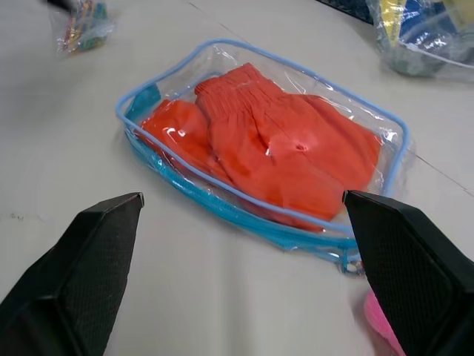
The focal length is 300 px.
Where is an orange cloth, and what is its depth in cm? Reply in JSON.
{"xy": [284, 147], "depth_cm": 26.3}
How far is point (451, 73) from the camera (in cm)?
43.6
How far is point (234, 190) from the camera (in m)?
0.23
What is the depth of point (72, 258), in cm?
6.0
